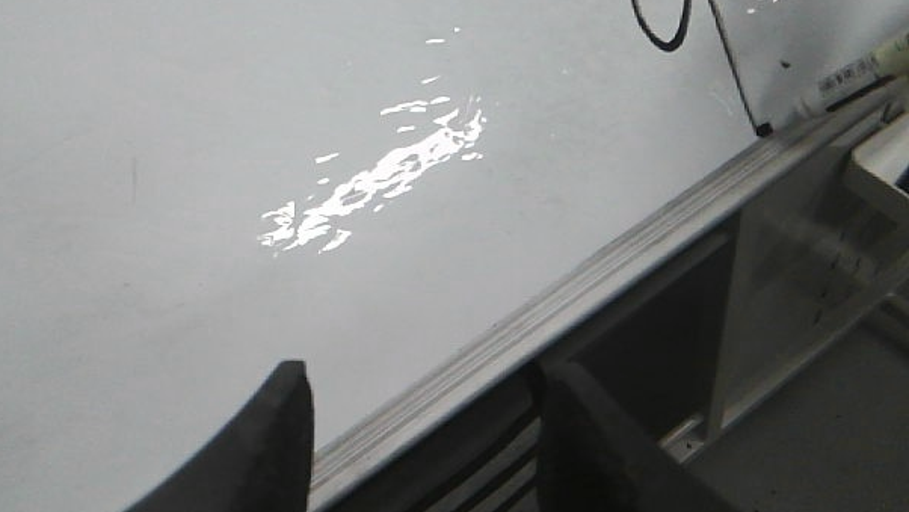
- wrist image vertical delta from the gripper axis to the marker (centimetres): 1.9 up
